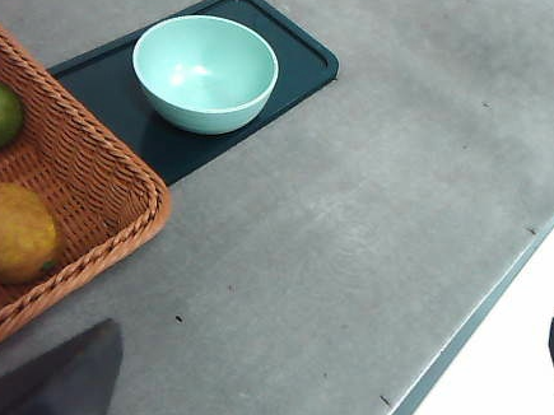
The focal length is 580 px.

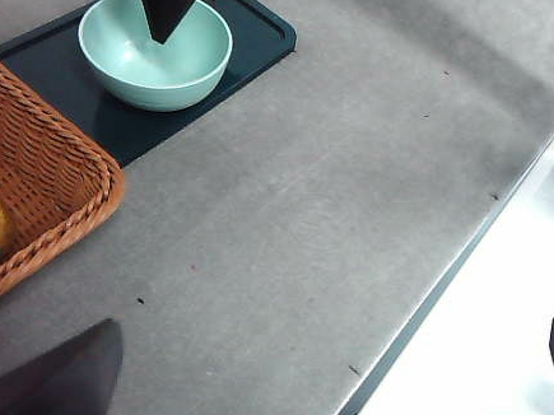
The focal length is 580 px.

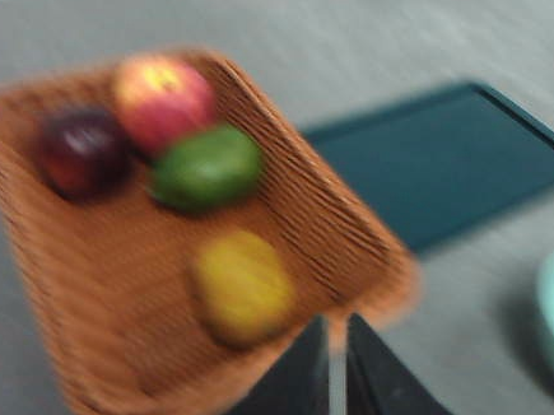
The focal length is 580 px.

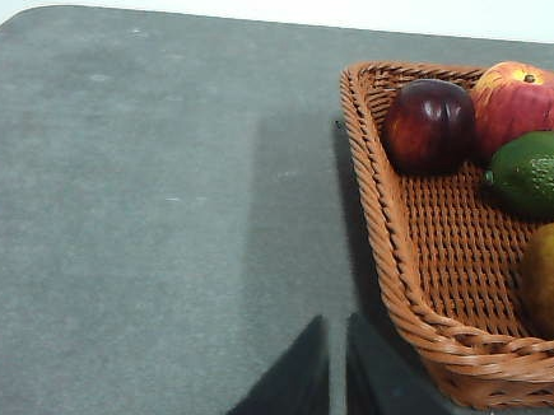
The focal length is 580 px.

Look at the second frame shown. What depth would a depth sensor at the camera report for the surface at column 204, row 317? 420 millimetres.
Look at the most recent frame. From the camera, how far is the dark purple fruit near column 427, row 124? 361 millimetres.
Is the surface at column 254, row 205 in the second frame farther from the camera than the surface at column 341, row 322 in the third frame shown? Yes.
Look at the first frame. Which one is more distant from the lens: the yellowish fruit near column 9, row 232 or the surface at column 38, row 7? The surface at column 38, row 7.
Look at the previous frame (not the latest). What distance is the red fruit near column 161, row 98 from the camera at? 423 millimetres.
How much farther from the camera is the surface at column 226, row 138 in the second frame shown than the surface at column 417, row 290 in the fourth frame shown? 301 millimetres.
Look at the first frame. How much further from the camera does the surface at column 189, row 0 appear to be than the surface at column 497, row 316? 180 millimetres.
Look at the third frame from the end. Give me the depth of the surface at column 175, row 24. 498 millimetres.
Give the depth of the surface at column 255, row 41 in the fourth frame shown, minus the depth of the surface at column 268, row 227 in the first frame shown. 156 millimetres.
